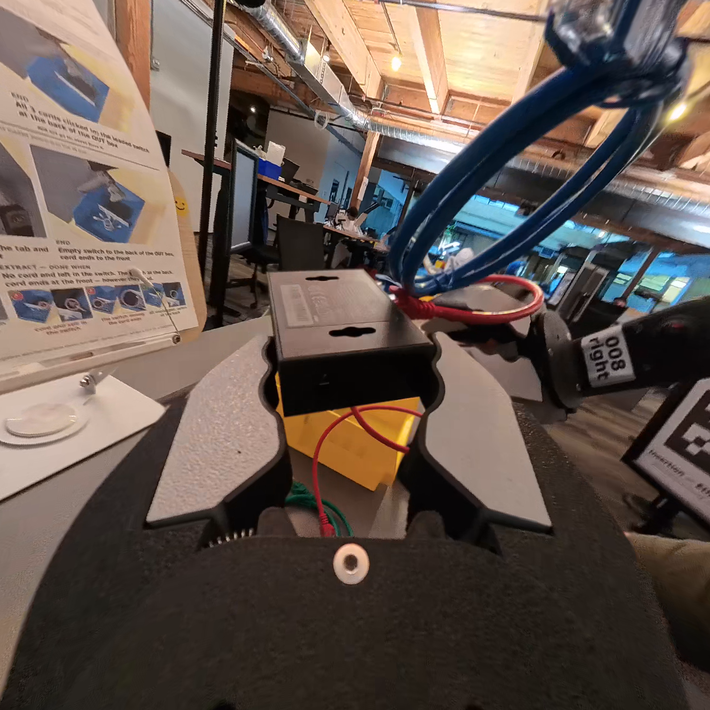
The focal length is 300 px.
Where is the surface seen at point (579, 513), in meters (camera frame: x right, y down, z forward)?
(0.046, 0.033, 0.062)

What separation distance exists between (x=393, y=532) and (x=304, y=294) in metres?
0.375

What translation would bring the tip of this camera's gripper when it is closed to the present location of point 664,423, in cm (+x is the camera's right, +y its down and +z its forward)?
(71.9, 16.8, 54.7)

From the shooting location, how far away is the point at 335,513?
15.39 inches

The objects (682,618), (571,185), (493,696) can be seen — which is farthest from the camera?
(682,618)

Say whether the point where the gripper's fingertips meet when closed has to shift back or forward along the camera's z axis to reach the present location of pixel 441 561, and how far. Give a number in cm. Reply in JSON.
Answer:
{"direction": "back", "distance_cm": 9.4}

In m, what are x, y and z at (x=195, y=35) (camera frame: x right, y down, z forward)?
(-2.205, -4.417, 4.116)

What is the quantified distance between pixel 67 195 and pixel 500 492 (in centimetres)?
42.7

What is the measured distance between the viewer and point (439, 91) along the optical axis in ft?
15.080

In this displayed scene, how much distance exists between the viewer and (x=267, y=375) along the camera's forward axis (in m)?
0.098

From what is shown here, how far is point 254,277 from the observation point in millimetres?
3125

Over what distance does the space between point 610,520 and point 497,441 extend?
0.082ft

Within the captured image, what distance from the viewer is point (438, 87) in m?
4.509

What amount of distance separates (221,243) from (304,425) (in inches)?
99.45

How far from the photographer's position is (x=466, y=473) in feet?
0.225

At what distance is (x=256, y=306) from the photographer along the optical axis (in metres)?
3.016

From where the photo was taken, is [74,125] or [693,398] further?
[693,398]

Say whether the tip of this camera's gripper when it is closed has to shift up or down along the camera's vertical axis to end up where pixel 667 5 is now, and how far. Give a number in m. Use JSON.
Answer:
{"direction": "up", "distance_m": 0.061}

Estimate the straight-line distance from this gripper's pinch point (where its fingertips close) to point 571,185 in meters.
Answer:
0.107

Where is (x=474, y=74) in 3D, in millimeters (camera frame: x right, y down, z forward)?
(1756, -4122, 4372)

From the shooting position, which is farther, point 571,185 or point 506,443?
point 571,185

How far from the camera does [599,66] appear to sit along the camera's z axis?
6.7 centimetres

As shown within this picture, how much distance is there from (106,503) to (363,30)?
6297 millimetres

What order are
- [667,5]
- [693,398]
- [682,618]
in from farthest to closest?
[693,398] → [682,618] → [667,5]

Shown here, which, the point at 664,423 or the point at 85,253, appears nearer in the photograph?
the point at 85,253

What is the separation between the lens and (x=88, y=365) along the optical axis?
11.77 inches

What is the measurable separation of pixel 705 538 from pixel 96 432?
2992 millimetres
